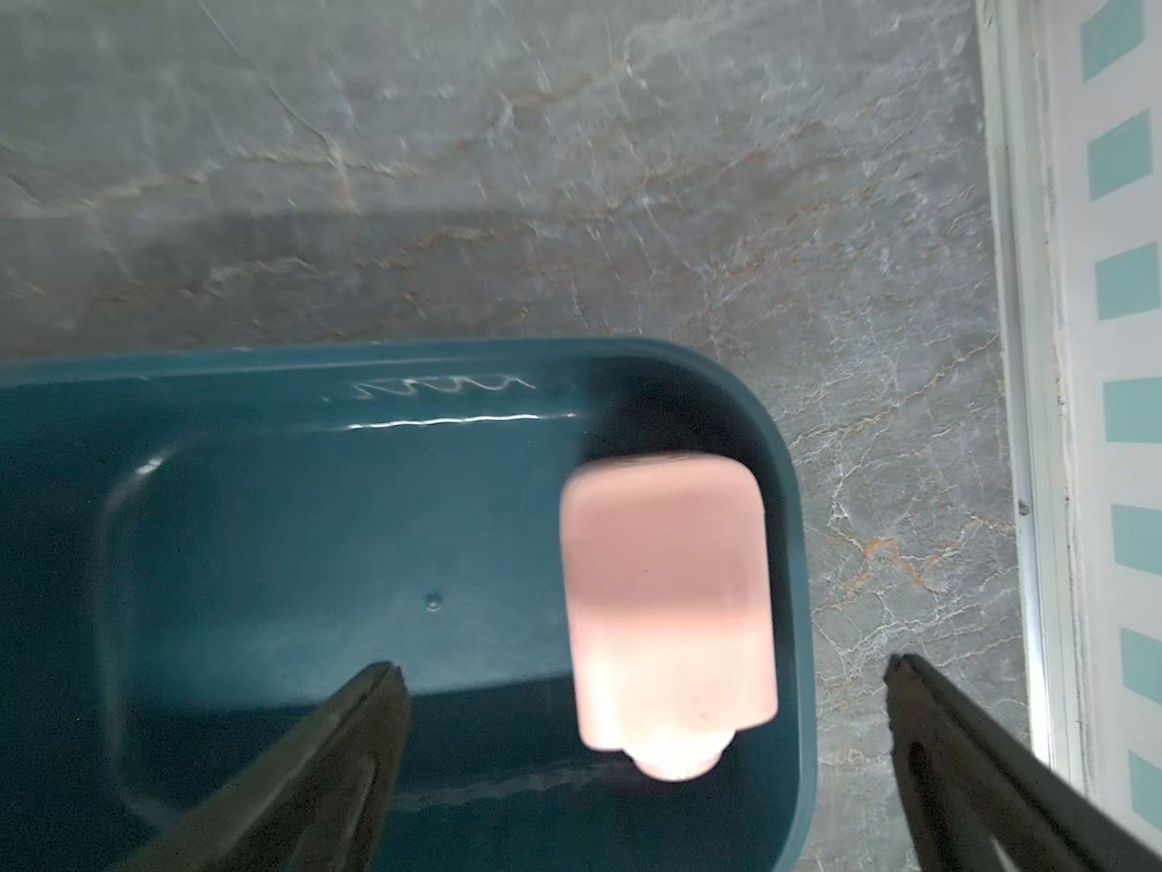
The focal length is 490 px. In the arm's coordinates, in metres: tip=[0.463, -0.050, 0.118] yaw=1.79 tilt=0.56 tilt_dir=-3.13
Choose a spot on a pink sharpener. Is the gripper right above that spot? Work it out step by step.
Pink sharpener: at (667, 612)
Going straight down, the gripper lands at: (629, 650)
Error right in the picture ≈ 0.009 m
Error up in the picture ≈ 0.009 m
Picture right, in the arm's axes = (cos(yaw), sin(yaw)) = (cos(1.79), sin(1.79)) = (-0.217, 0.976)
Picture up, in the arm's axes = (-sin(yaw), cos(yaw)) = (-0.976, -0.217)
Move = error right × picture right + error up × picture up = 0.009 × (-0.217, 0.976) + 0.009 × (-0.976, -0.217) = (-0.011, 0.007) m
Goal = tip + move = (0.463, -0.050) + (-0.011, 0.007) = (0.452, -0.043) m
Distance to move = √((-0.011)² + 0.007²) = 0.013 m
Lined up (within 0.02 m)? 0.013 < 0.02, so yes
